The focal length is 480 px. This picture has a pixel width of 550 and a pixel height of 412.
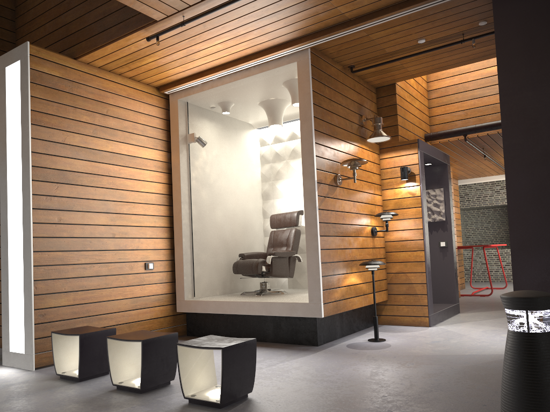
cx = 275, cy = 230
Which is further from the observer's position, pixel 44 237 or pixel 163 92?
pixel 163 92

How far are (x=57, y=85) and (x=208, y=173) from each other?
208 centimetres

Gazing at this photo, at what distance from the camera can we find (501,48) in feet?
12.8

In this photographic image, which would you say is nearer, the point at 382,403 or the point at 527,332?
the point at 527,332

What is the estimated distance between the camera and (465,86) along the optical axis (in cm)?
691

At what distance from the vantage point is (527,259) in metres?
3.76

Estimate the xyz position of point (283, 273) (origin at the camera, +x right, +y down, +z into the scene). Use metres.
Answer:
(0.11, 0.54, 5.94)

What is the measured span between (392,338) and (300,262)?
5.18ft

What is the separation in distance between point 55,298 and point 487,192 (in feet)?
37.3

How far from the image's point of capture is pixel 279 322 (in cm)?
515

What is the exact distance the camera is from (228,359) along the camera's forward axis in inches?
117

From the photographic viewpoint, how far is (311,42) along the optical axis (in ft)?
15.2

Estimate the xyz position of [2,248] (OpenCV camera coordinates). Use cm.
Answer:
(-269, 19, 469)

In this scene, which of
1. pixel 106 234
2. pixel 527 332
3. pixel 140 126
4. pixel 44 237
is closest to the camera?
pixel 527 332

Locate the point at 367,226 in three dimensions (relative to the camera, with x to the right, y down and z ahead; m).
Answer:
(1.10, -0.04, 5.67)

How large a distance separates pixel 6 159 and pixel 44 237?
0.90 metres

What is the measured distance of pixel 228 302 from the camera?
5309mm

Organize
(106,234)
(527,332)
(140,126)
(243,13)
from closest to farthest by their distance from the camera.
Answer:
(527,332)
(243,13)
(106,234)
(140,126)

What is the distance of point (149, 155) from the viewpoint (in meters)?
5.64

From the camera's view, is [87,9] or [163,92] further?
[163,92]

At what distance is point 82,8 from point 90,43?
1.36 ft

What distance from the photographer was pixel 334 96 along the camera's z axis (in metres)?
5.19

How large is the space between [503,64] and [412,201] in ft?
7.39
